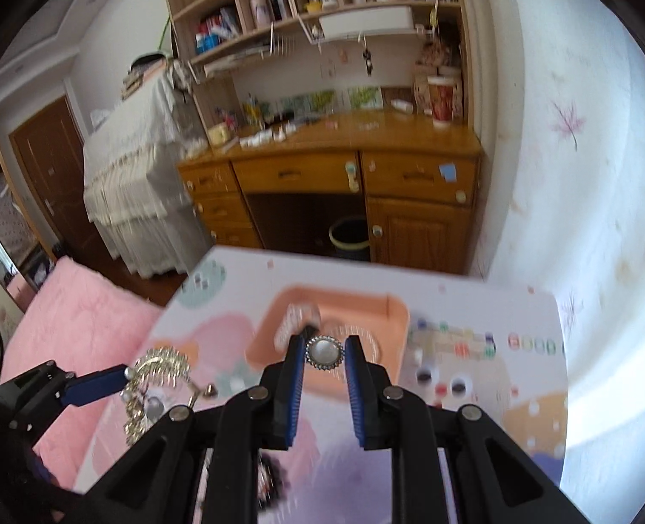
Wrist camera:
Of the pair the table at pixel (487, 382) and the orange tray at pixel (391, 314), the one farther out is the orange tray.
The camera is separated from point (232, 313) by 15.7 inches.
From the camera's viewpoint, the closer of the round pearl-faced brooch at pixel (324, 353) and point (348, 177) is the round pearl-faced brooch at pixel (324, 353).
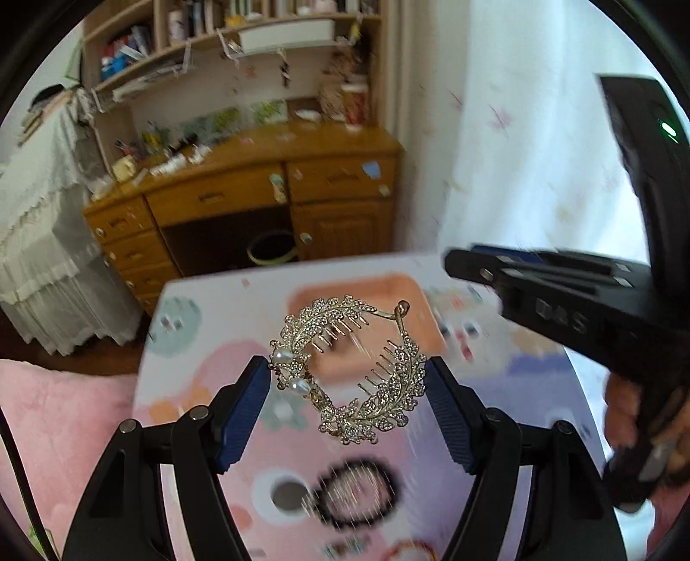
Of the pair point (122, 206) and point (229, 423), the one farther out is point (122, 206).
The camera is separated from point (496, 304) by 15.1 inches.
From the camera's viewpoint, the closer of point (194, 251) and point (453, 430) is point (453, 430).
